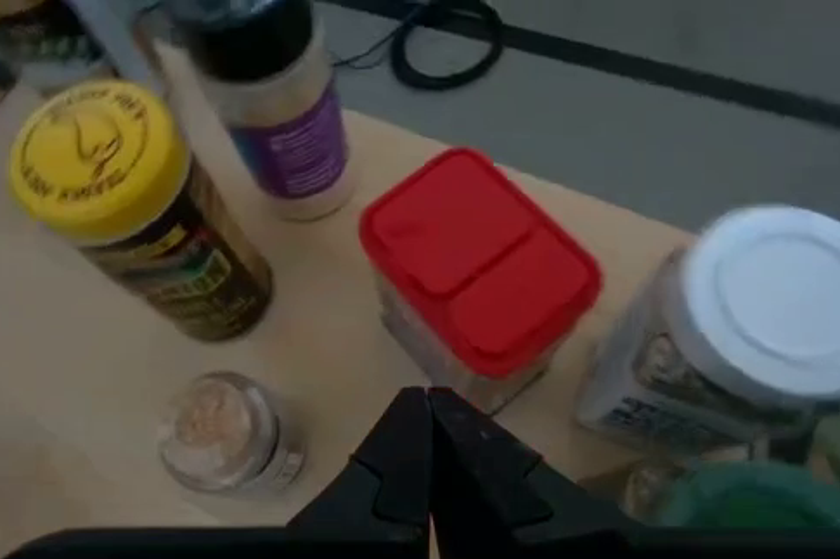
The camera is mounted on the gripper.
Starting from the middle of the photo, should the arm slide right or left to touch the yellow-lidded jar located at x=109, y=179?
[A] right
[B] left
[B]

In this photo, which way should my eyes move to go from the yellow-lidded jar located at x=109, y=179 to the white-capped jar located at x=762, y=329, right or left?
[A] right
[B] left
[A]

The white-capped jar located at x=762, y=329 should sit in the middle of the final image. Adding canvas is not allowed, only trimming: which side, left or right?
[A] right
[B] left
[B]

